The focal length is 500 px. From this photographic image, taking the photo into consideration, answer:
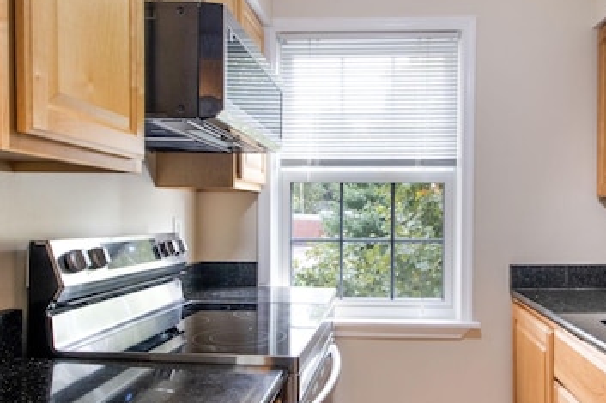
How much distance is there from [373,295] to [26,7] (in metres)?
1.96

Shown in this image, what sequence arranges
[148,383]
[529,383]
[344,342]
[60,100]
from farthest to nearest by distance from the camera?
[344,342] → [529,383] → [148,383] → [60,100]

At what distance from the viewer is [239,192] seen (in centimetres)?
240

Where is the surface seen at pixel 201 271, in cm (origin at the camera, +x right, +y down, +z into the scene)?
(-46, 33, 240)

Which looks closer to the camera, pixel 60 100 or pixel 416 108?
pixel 60 100

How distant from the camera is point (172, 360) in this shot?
3.91 ft

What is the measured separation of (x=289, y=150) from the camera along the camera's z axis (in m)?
2.44

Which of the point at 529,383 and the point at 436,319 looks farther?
the point at 436,319

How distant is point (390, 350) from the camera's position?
2307mm

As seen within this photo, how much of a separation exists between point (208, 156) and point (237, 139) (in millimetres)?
361

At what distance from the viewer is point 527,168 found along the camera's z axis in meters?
2.24

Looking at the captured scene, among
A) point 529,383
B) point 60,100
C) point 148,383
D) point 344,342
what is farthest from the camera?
point 344,342

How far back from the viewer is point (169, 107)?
1.20 meters

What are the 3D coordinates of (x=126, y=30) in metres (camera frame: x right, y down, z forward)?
(-0.37, -0.36, 1.09)

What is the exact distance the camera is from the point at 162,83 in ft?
3.94

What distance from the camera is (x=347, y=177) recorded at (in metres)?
2.41

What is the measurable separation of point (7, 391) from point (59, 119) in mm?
559

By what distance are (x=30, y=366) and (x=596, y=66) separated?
241 cm

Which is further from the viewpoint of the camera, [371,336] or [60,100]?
[371,336]

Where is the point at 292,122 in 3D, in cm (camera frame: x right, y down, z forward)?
(-4, -38, 244)

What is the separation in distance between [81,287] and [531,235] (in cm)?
184

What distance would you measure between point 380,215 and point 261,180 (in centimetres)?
61

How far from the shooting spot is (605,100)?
213 cm
